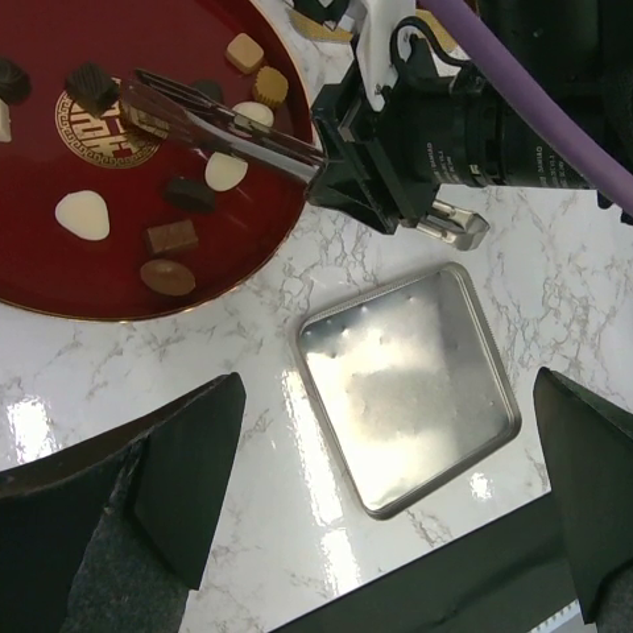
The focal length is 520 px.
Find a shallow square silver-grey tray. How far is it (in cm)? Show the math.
Position in the image: (408, 385)
Opposite edges: (372, 293), (448, 481)
Span in the image = sqrt((448 - 372)**2 + (481 - 293)**2) = 203 px
True span ~ 18.7 cm
Depth = focal length * true span / span in the image = 520 * 18.7 / 203 = 47.9 cm
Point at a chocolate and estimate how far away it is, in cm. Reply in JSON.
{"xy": [1, 78], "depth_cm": 33.8}
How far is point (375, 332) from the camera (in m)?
0.46
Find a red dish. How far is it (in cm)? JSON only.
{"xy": [21, 260], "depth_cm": 34.4}
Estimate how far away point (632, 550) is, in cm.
8.8
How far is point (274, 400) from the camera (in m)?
0.41
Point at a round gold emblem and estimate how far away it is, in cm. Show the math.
Position in the image: (100, 139)
Opposite edges: (76, 154), (119, 111)
Span in the image = sqrt((119 - 76)**2 + (154 - 111)**2) = 61 px
True span ~ 4.5 cm
Depth = focal length * true span / span in the image = 520 * 4.5 / 61 = 38.4 cm
